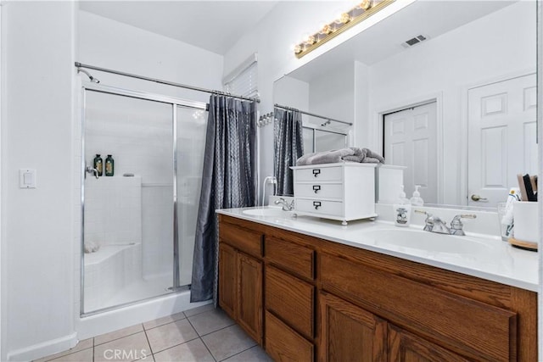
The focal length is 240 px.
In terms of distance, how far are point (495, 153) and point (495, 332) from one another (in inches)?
29.5

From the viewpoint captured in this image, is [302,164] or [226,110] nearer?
[302,164]

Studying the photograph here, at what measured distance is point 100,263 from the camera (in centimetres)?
203

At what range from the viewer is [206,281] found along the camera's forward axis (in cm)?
212

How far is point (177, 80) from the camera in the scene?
112 inches

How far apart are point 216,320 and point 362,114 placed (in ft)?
6.09

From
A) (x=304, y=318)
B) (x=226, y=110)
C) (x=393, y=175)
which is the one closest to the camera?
(x=304, y=318)

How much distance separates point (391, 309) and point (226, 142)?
1795mm

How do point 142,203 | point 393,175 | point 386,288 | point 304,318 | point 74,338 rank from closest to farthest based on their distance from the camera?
point 386,288 < point 304,318 < point 393,175 < point 74,338 < point 142,203

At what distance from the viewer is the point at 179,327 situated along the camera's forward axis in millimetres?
1831

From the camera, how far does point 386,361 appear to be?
795mm

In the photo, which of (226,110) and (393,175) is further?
(226,110)

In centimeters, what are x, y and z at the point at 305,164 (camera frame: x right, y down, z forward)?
(21, -10, 149)

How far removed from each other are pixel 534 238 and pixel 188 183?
2.30m

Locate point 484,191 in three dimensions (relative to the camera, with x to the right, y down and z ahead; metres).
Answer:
(0.91, 0.04, 1.05)

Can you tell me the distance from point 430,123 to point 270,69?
1.57 m

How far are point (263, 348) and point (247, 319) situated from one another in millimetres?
203

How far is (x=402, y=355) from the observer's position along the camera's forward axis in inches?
29.7

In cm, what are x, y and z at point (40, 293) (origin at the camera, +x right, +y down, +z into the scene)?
(-144, 70, 152)

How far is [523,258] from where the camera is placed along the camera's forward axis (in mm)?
695

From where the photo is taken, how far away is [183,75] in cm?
290

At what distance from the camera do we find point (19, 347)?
4.82 feet

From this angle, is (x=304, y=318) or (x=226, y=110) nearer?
(x=304, y=318)
